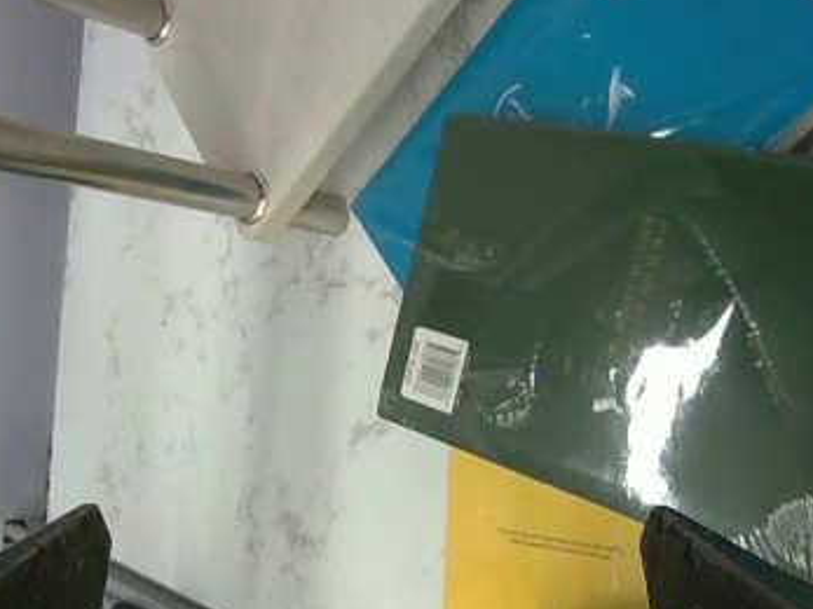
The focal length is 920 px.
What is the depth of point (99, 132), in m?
0.755
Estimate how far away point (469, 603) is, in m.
0.469
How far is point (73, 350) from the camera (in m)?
0.783
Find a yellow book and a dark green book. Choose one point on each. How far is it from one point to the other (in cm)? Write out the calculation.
Yellow book: pixel (542, 563), depth: about 43.9 cm
Dark green book: pixel (647, 324), depth: about 36.5 cm
Gap in the image plane: about 11.3 cm
Depth gap = 43.9 - 36.5 = 7.4 cm
Straight-line distance = sqrt(gap in the image plane^2 + depth gap^2) = sqrt(11.3^2 + 7.4^2) = 13.5 cm
